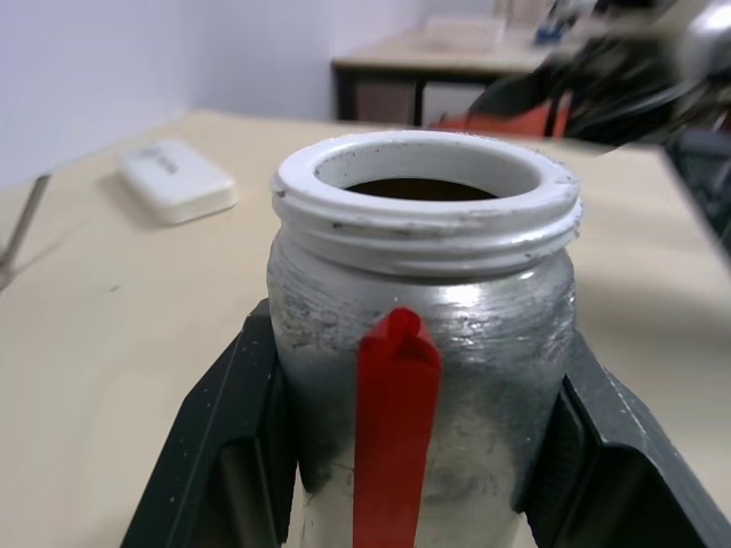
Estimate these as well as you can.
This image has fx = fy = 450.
point <503, 475> distance from viewpoint	0.064 m
lens-to-point <416, 499> distance	0.063 m
point <522, 432> depth	0.061 m
range to point <403, 183>	0.077 m
point <345, 176> observed depth	0.072 m
point <635, 401> z distance from camera	0.063 m
point <369, 461> z-depth	0.060 m
range point <369, 461> to point <416, 499>	0.010 m
